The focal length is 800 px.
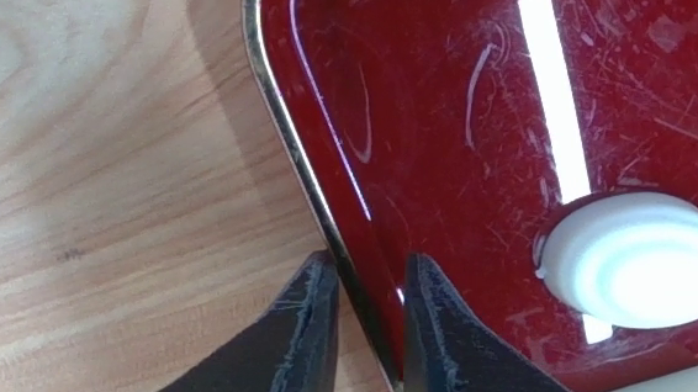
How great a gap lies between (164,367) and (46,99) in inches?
2.19

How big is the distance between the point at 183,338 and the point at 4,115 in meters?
0.053

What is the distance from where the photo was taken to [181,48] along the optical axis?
0.144 meters

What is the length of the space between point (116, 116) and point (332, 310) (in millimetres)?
57

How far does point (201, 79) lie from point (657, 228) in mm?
91

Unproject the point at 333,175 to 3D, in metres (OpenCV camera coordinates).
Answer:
(-0.003, -0.004, 0.148)

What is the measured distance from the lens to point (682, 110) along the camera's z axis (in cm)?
15.7

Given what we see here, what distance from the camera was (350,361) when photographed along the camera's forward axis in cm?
16.3

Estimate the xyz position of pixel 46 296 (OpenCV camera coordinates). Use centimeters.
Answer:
(-5.6, 1.9, 15.1)

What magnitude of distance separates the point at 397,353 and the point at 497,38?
6.2cm

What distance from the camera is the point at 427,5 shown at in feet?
0.476

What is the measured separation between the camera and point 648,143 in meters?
0.158

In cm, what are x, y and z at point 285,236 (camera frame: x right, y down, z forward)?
(-1.2, 0.8, 15.5)

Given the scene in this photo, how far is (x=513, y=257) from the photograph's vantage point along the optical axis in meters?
0.160

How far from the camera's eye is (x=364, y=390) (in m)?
0.165

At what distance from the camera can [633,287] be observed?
153 millimetres

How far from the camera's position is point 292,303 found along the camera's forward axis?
0.114 m

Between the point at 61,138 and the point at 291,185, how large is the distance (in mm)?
42
